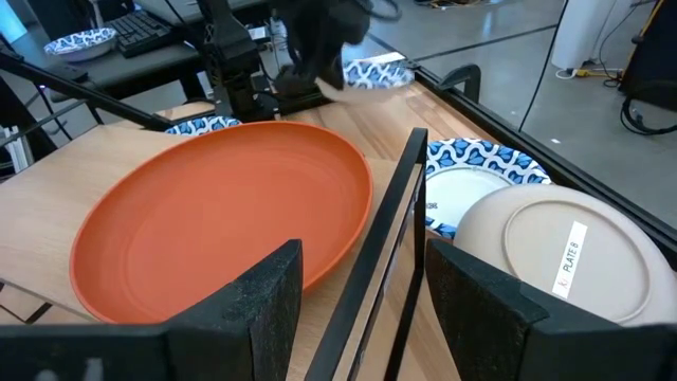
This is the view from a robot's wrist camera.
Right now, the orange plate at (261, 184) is 7.1 in from the gripper tips.
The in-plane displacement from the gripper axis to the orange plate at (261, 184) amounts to 2.8 in left and 1.4 in down.
